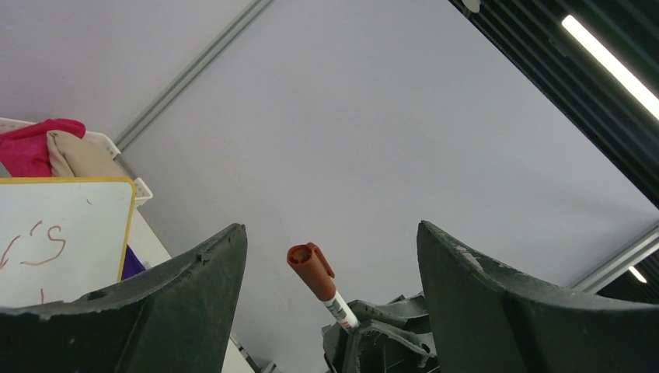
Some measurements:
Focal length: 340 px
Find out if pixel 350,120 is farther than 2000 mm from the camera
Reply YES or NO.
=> NO
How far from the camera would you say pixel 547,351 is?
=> I'd estimate 56 mm.
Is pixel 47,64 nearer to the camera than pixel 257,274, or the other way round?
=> Pretty sure it's pixel 47,64.
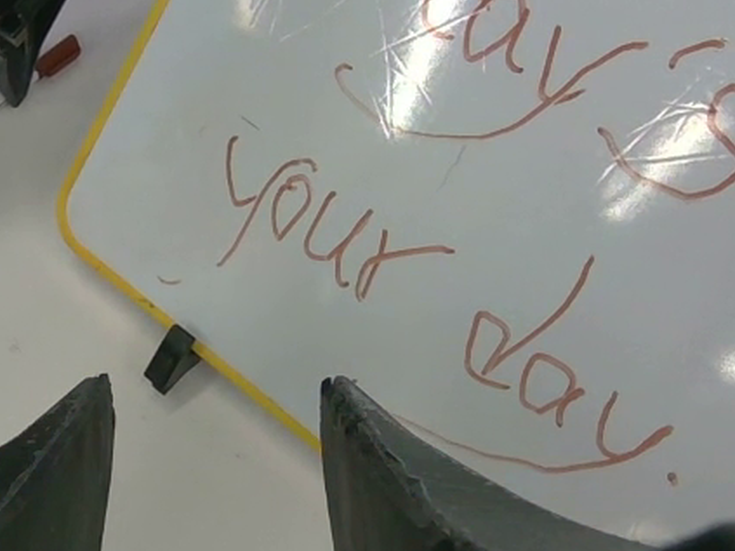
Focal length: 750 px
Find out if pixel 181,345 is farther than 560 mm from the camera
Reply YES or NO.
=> NO
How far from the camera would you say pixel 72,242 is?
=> I'd estimate 368 mm.
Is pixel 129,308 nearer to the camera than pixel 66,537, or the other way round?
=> Pretty sure it's pixel 66,537.
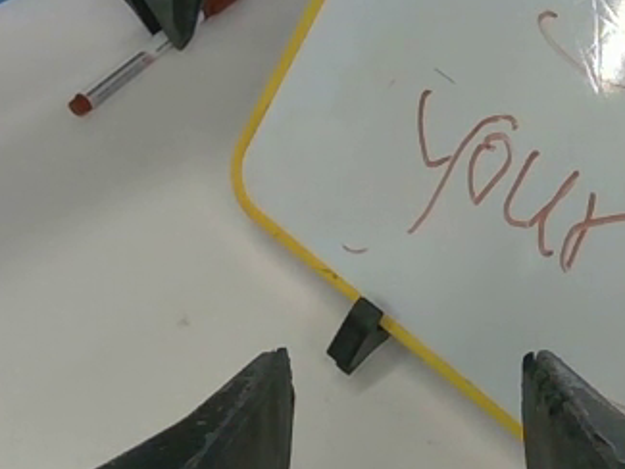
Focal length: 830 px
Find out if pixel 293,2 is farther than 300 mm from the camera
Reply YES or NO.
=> YES
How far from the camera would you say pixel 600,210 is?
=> I'd estimate 314 mm.
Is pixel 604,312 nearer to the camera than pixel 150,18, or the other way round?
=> Pretty sure it's pixel 604,312.
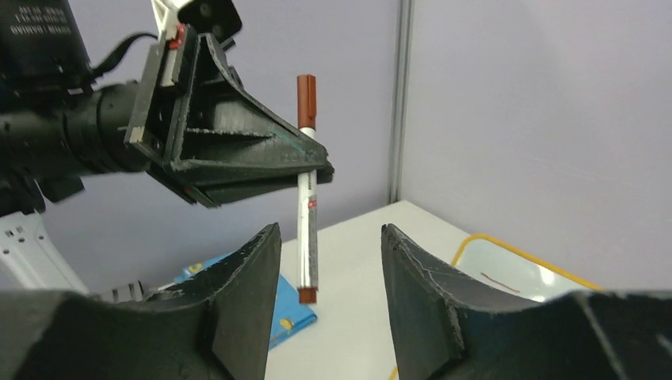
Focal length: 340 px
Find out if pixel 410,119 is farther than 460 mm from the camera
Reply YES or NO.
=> YES
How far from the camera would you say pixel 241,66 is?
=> I'd estimate 690 mm.
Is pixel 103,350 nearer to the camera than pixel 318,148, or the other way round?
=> Pretty sure it's pixel 103,350.
